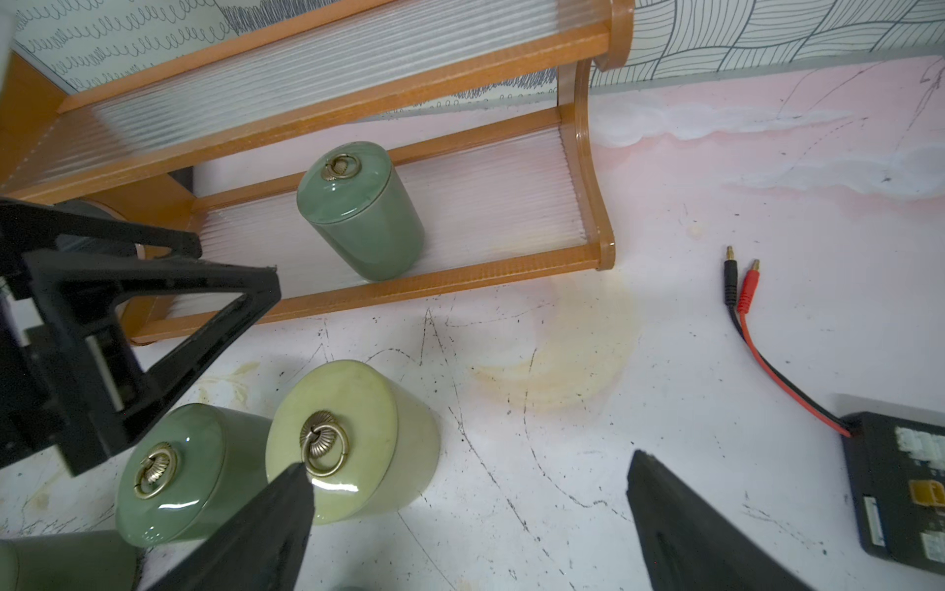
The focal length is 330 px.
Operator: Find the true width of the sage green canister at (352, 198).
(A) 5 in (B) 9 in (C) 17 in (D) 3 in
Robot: D
